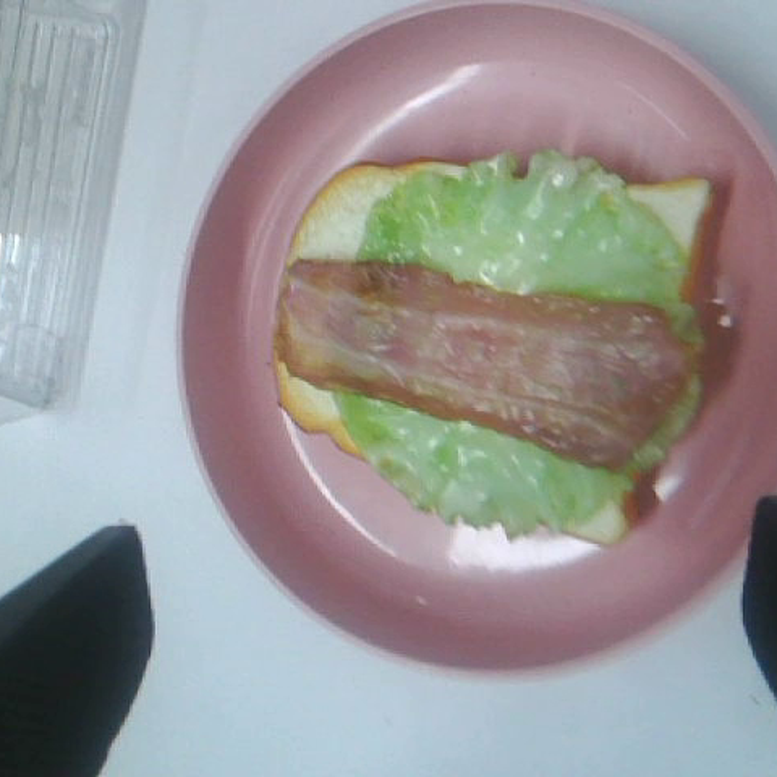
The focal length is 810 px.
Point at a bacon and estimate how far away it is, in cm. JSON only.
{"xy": [573, 376], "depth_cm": 22.9}
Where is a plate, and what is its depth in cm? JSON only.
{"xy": [458, 81], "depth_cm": 25.5}
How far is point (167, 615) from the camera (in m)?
0.327
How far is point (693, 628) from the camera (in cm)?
24.6
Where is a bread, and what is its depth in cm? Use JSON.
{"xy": [329, 233], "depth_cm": 26.4}
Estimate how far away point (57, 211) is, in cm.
34.5
